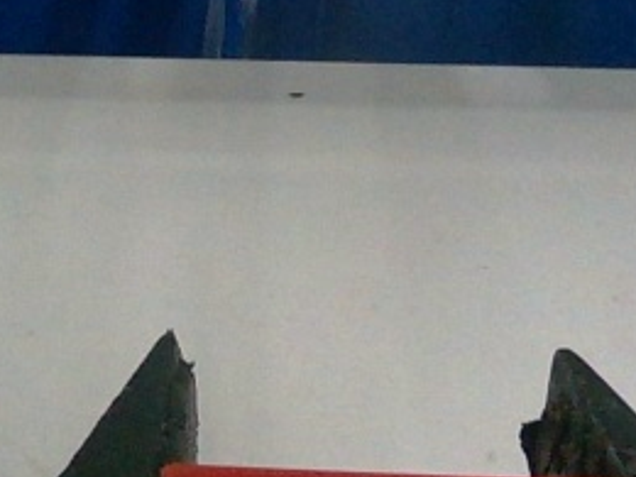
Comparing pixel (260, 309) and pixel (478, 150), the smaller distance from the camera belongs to pixel (260, 309).
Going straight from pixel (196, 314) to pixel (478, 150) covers 15 cm.
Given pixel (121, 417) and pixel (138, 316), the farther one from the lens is pixel (138, 316).
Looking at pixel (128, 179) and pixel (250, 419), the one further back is pixel (128, 179).
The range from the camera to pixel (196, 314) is 36 cm.
